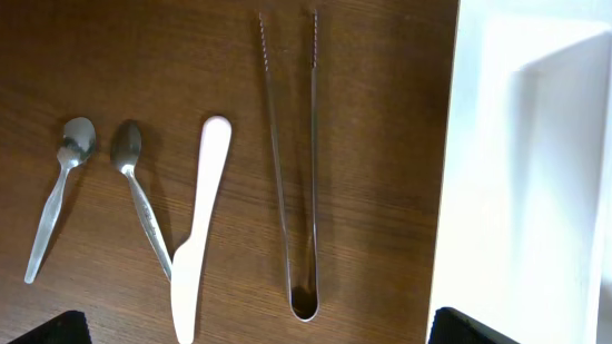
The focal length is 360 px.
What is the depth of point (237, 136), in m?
0.279
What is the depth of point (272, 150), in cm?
27.7
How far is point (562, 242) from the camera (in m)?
0.229
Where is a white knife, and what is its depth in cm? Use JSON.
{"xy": [188, 257], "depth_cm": 27.7}
